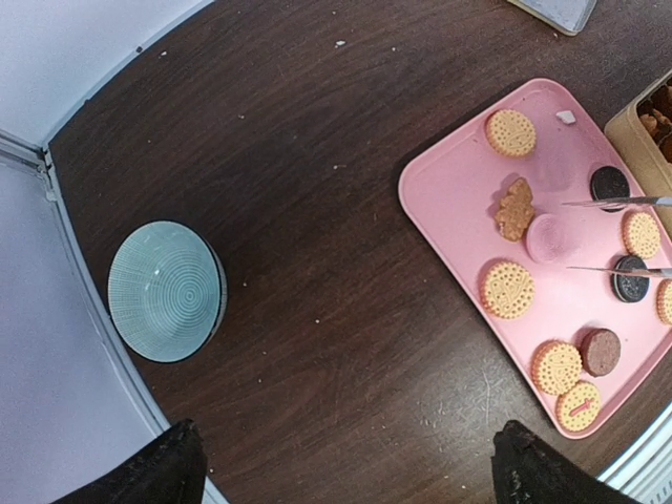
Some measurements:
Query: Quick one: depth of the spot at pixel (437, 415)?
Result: 11.0 inches.
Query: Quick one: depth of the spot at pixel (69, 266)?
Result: 13.8 inches.
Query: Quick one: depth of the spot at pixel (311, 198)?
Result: 12.0 inches.
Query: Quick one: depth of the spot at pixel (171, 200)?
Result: 12.4 inches.
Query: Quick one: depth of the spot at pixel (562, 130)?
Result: 11.3 inches.
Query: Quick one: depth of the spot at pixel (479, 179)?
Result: 11.4 inches.
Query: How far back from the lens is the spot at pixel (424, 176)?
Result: 11.6 inches.
